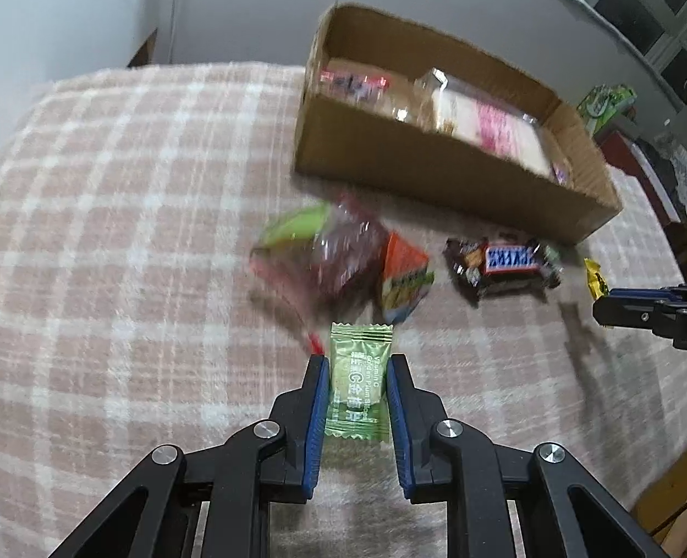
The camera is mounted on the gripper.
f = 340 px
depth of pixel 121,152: 7.1 inches
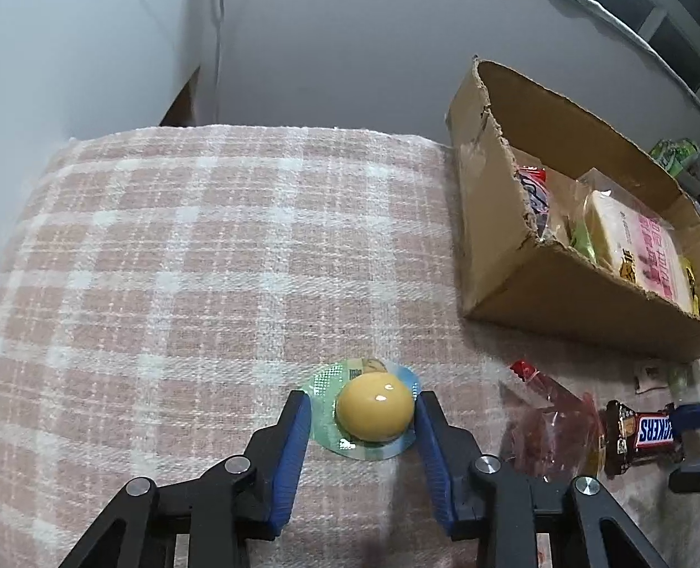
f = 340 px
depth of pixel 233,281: 5.5 inches
